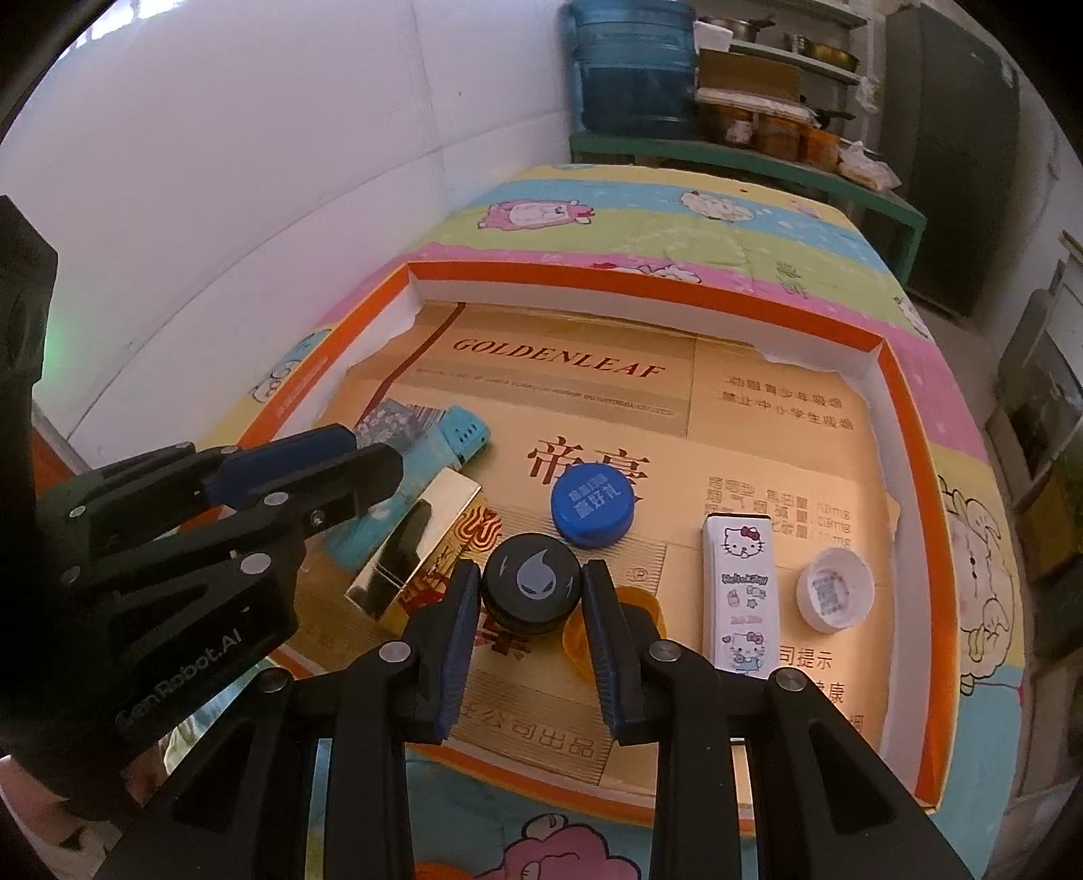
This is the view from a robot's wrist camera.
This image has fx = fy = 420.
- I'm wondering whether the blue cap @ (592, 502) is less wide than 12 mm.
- no
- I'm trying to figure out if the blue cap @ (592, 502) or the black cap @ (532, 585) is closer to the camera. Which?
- the black cap
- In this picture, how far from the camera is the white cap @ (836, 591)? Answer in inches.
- 4.5 in
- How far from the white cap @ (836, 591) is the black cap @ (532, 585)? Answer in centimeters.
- 10.7 cm
